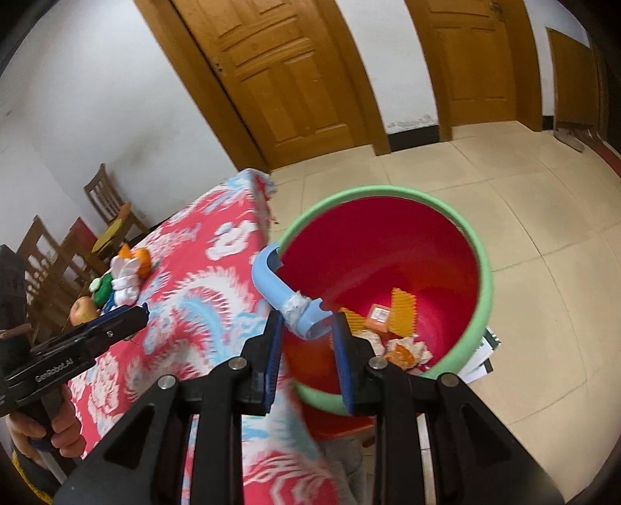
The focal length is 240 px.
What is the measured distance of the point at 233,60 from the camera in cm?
112.1

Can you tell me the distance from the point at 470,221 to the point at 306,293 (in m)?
0.83

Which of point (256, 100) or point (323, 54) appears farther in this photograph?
point (256, 100)

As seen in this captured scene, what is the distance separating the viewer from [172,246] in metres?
0.37

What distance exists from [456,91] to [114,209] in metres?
2.80

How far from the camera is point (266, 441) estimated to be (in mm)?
118

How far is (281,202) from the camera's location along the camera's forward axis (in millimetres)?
1426

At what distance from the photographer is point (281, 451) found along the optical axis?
11.0cm

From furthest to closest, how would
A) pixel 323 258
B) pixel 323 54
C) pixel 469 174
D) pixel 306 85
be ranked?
pixel 306 85, pixel 323 54, pixel 469 174, pixel 323 258

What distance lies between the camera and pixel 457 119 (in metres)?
1.23

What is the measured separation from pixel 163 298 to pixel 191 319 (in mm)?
83

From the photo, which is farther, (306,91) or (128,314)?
(306,91)

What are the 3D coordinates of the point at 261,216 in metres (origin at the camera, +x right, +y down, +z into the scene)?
(-0.069, -0.059, 0.346)

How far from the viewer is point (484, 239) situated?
2.370ft

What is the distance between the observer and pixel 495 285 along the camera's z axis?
60.2cm

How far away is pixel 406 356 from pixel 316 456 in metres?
0.25

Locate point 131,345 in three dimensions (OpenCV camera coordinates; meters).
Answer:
(-0.241, 0.122, 0.243)
